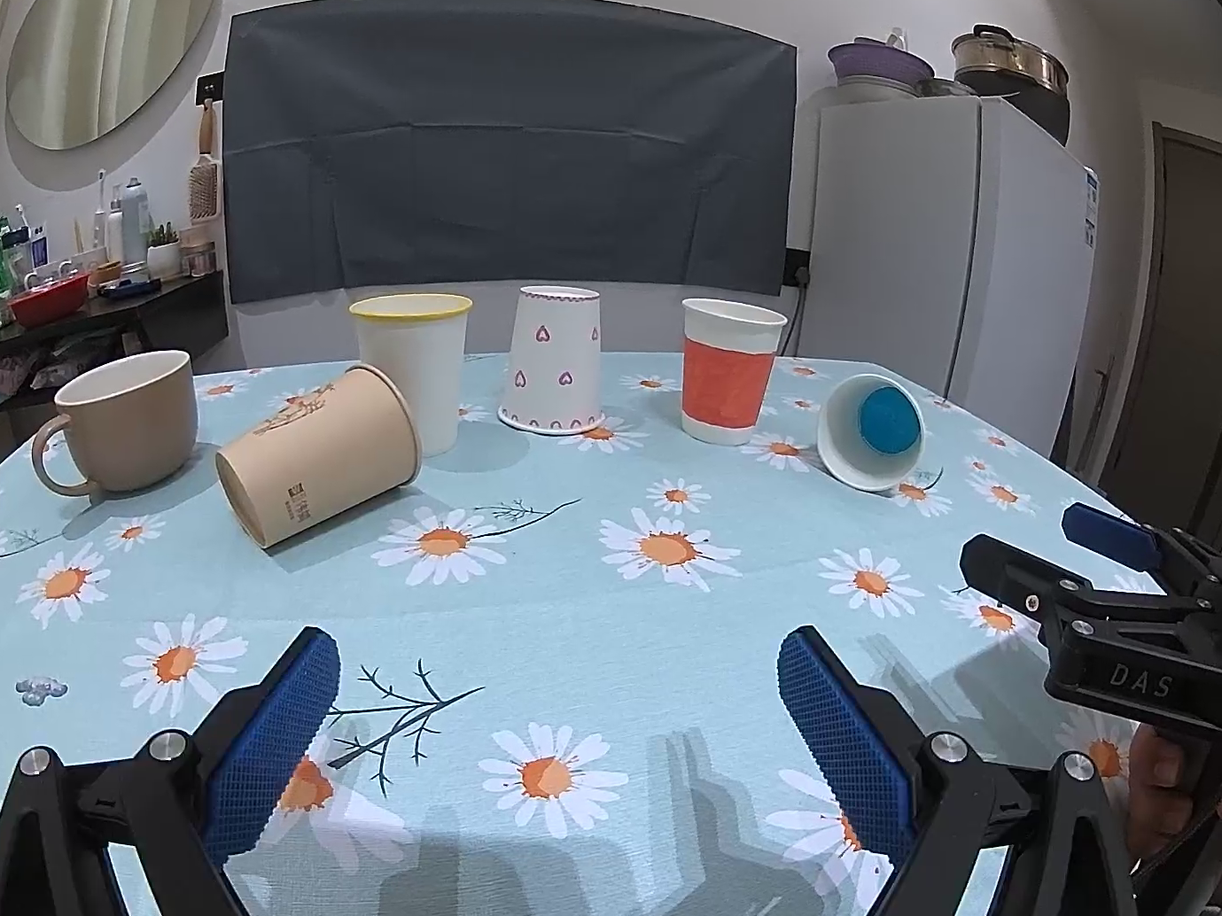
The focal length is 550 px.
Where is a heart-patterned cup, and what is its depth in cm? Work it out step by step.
Location: (555, 359)
Opposite edges: (549, 434), (560, 286)
Size in the image = sqrt((560 - 549)^2 + (434 - 286)^2) = 148 px
Real size ≈ 9.8 cm
Depth = focal length * real size / size in the image = 550 * 9.8 / 148 = 36.4 cm
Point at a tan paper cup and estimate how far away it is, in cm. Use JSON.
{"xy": [347, 443], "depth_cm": 23.6}
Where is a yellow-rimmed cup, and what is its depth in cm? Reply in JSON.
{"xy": [412, 335], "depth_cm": 28.0}
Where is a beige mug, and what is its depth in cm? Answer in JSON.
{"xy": [126, 415], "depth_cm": 23.5}
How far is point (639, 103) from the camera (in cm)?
87.0
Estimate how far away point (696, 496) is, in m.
0.30
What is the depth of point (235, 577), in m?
0.21
